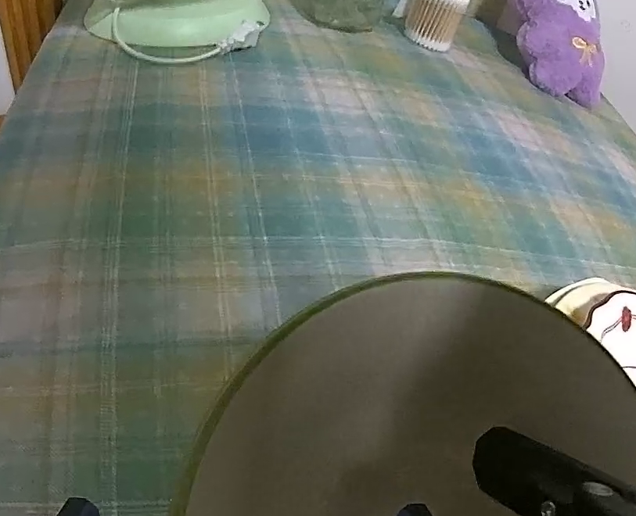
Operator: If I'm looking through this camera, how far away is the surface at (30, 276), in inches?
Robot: 7.9
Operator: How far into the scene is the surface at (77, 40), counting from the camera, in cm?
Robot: 35.5
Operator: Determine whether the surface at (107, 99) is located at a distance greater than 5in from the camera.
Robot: yes
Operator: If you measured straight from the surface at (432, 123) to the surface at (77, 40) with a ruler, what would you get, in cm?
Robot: 30.2
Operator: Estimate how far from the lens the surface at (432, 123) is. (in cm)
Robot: 36.8
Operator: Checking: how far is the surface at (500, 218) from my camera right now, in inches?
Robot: 12.3
